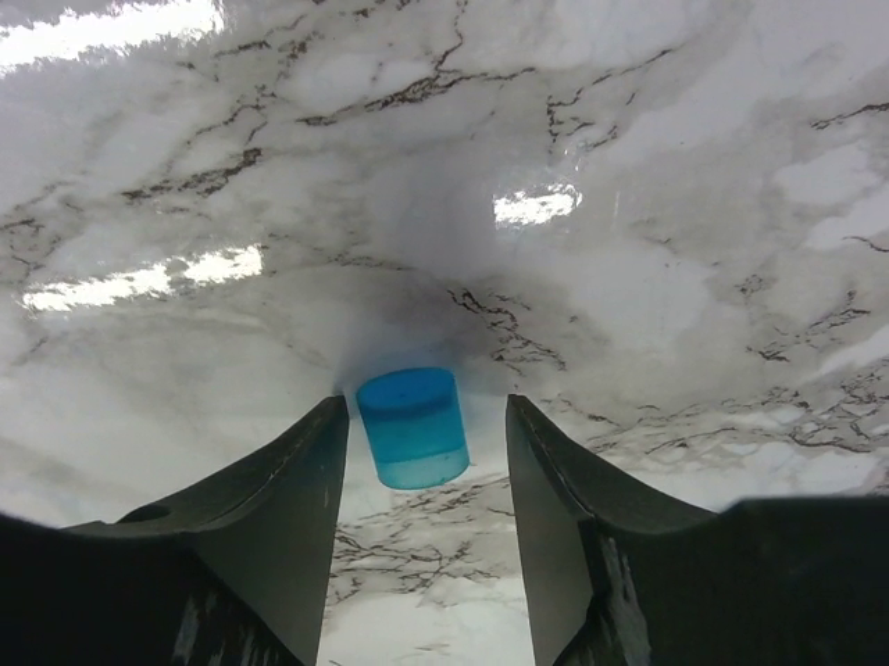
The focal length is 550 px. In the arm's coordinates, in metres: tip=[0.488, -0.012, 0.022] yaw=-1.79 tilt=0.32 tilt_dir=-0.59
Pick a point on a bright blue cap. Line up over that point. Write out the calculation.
Bright blue cap: pixel (409, 408)
Where the gripper would land: (425, 408)
Error right in the picture: about -0.004 m
Error up in the picture: about 0.003 m
Picture right, in the arm's axes = (cos(yaw), sin(yaw)) = (cos(-1.79), sin(-1.79)) = (-0.217, -0.976)
Picture up, in the arm's axes = (-sin(yaw), cos(yaw)) = (0.976, -0.217)
Move = error right * picture right + error up * picture up = -0.004 * (-0.217, -0.976) + 0.003 * (0.976, -0.217) = (0.004, 0.003) m
Goal = tip + move = (0.488, -0.012) + (0.004, 0.003) = (0.492, -0.009) m
Length of the move = sqrt(0.004^2 + 0.003^2) = 0.005 m
Lined up before the move (within 0.02 m)? 0.005 < 0.02, so yes
